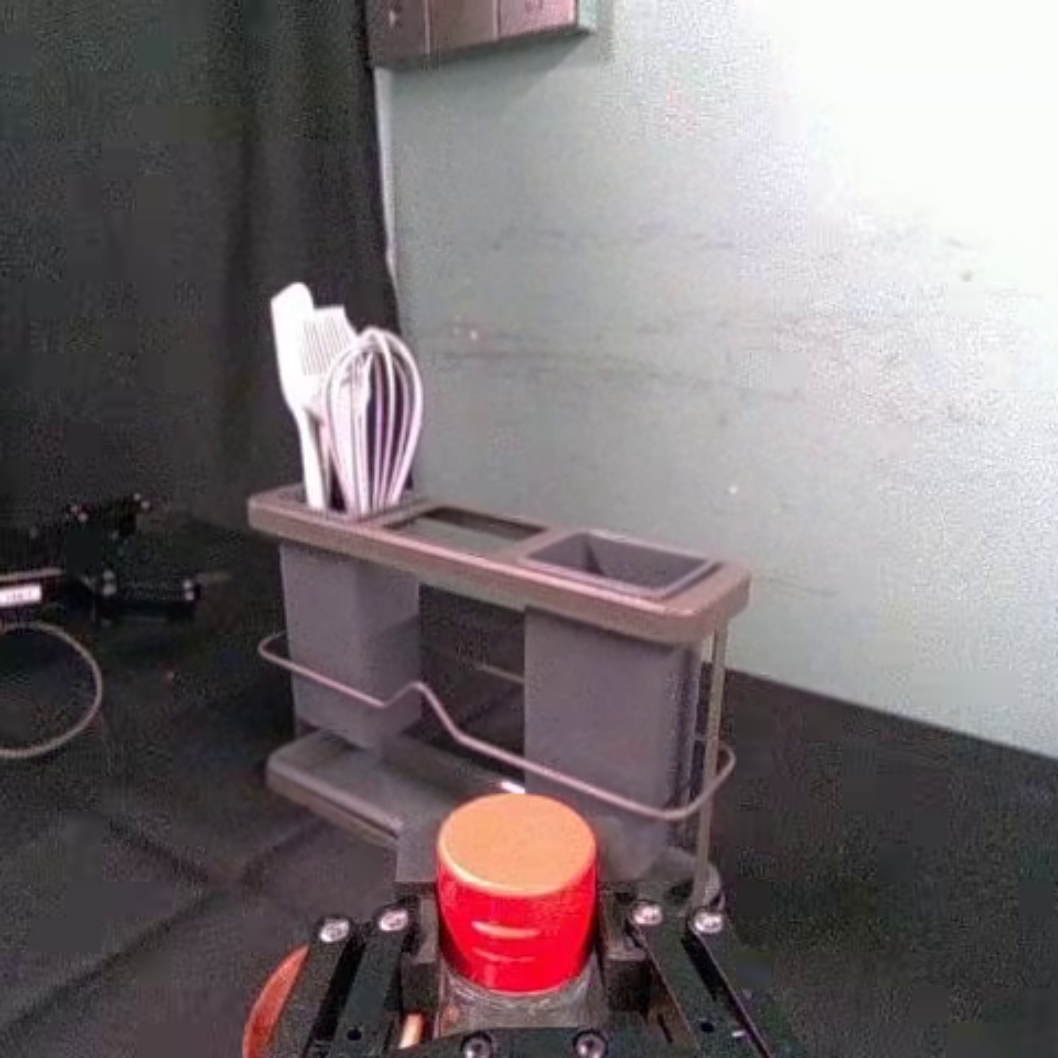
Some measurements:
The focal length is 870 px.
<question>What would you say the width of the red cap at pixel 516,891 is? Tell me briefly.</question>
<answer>Looks like 2.4 cm.</answer>
